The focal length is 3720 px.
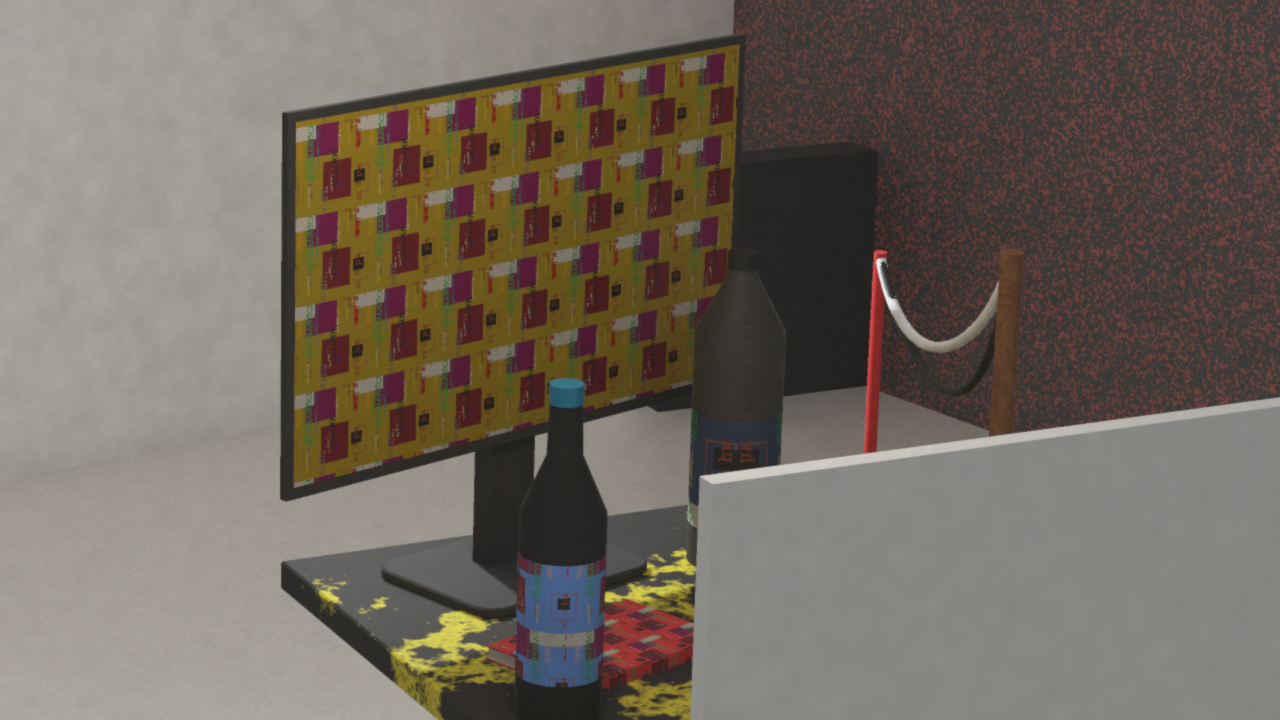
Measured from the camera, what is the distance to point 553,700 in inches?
125.82

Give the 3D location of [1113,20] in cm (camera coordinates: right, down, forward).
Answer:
(78.3, -56.1, 614.8)

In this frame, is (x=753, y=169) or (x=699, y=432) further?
(x=753, y=169)

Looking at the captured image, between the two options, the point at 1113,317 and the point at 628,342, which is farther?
the point at 1113,317

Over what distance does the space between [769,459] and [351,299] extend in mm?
475

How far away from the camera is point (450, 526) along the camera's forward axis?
595.6 cm

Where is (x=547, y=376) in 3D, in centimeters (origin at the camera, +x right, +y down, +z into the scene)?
(-8.8, 1.6, 354.3)

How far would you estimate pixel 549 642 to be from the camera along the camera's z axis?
10.437 feet

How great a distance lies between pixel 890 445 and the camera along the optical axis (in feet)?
21.117

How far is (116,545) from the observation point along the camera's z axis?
19.092 feet

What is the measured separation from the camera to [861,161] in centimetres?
662.9

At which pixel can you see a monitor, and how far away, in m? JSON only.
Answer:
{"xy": [499, 277], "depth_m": 3.467}

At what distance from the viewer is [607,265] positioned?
3567 mm

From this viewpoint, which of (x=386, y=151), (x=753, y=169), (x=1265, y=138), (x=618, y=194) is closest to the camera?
(x=386, y=151)

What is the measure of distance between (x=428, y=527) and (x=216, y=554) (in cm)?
35.8

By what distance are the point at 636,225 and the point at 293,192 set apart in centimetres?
43.8

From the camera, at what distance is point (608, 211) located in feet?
11.649

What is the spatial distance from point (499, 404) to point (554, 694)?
0.401 metres
